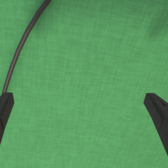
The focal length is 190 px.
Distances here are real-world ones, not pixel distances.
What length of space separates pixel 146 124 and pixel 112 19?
0.14 meters

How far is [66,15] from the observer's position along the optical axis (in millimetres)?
168

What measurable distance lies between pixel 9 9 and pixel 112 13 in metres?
0.09

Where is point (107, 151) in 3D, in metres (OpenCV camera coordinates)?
(0.031, 0.093, 0.260)

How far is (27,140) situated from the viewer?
0.793 ft

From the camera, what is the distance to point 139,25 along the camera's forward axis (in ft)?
0.58

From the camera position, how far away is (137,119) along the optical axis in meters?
0.23

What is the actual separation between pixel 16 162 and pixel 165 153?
0.21 metres

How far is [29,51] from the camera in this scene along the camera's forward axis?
0.18 m

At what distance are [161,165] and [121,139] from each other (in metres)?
0.08

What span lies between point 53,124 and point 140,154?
131 millimetres

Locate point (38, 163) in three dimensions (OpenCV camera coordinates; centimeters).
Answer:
(-6.5, 11.5, 26.6)

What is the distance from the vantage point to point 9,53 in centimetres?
18.2

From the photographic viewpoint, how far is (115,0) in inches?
6.49

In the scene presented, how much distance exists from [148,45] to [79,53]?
0.07 metres

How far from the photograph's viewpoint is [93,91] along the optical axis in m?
0.21

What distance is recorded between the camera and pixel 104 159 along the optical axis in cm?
26.8

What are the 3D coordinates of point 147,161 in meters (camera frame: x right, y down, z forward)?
(0.091, 0.111, 0.275)
